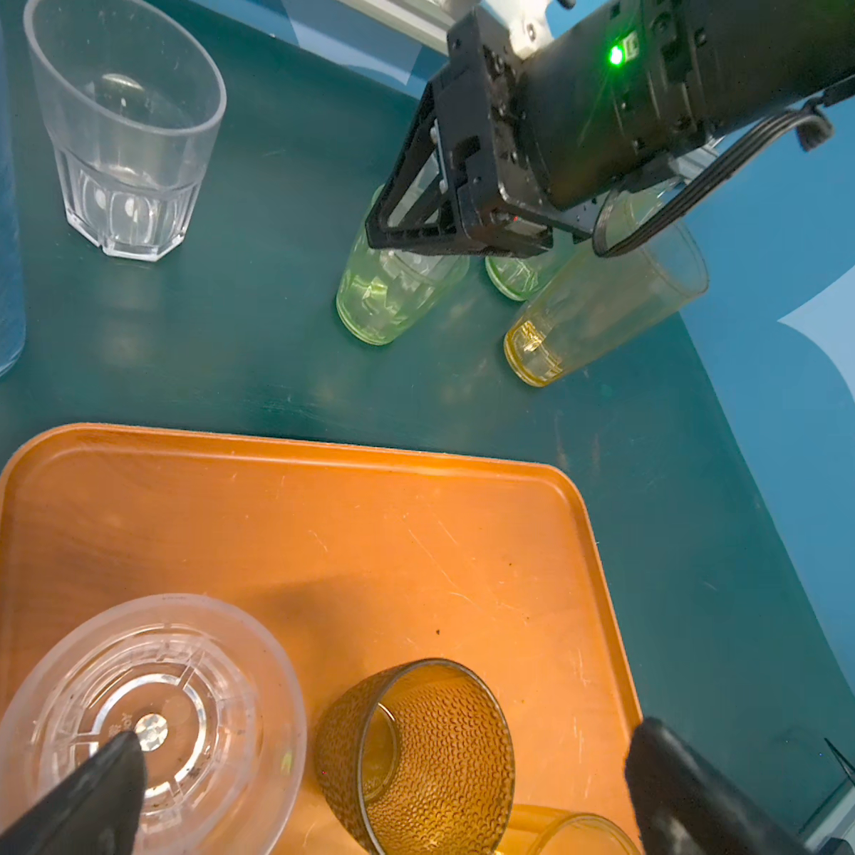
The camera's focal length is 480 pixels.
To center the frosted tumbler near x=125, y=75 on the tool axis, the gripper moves 13 centimetres left and 15 centimetres up.
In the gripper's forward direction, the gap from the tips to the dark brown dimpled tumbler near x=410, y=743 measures 10 centimetres.
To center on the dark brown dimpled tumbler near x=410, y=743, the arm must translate right.
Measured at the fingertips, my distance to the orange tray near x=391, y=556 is 20 centimetres.
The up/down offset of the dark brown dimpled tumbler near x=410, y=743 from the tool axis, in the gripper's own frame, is 14 centimetres down.
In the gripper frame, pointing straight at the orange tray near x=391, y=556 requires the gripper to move down.
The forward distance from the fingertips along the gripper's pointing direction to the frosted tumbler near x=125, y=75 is 26 centimetres.
